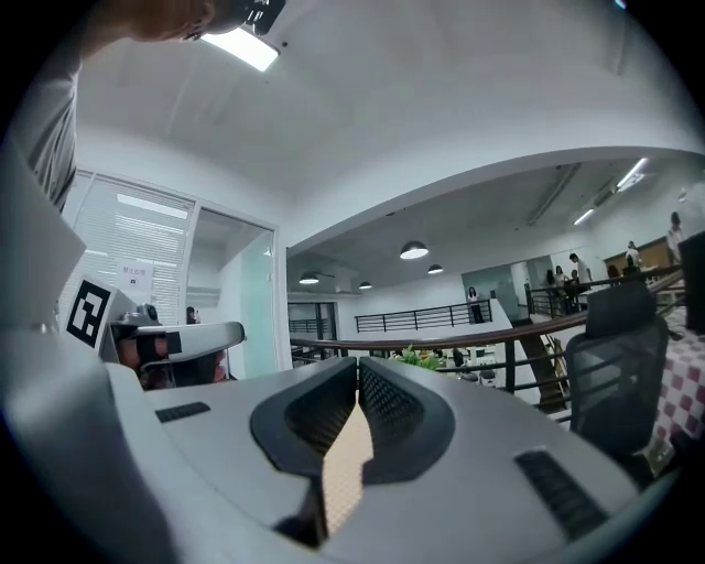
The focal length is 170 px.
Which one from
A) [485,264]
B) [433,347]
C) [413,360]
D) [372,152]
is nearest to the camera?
[413,360]

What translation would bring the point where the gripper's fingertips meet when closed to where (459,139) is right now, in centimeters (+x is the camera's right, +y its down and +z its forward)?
(86.4, -121.0, 90.0)

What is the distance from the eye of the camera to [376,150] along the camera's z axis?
58.09 inches

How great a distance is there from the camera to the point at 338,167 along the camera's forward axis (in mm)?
1747

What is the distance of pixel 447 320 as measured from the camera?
596.8 cm

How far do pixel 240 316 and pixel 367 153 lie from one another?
2749 mm

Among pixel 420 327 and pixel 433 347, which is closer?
pixel 433 347

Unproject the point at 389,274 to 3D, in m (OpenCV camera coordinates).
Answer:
(1.398, -0.133, 7.075)

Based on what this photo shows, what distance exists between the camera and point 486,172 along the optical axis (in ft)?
3.10

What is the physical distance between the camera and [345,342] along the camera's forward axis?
1.56 m

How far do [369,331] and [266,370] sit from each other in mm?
6312

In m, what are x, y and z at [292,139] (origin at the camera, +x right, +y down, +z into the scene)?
(-0.935, -2.008, 1.898)

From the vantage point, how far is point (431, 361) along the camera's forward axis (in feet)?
2.62

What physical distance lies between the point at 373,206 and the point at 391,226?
3.33 metres

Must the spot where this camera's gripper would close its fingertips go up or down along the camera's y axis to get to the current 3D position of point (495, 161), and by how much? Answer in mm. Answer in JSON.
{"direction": "up", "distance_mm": 909}

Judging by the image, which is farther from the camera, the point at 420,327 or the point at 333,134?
the point at 420,327

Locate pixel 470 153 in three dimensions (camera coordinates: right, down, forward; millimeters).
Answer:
(884, -967, 956)

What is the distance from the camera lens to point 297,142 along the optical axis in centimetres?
196.7

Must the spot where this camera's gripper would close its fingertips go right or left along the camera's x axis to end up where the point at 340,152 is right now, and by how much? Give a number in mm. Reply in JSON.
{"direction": "left", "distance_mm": 192}

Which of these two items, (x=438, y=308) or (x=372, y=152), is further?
(x=438, y=308)

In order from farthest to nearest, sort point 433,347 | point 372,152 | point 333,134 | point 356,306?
point 356,306, point 333,134, point 372,152, point 433,347

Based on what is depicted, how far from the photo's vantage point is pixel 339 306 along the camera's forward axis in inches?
298.57

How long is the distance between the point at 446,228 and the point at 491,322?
3.85 metres

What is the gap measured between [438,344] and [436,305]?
18.874ft

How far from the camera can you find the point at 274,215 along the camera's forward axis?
76.45 inches

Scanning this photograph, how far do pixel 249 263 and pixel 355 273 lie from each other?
3.97m

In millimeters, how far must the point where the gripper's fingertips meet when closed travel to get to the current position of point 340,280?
5198
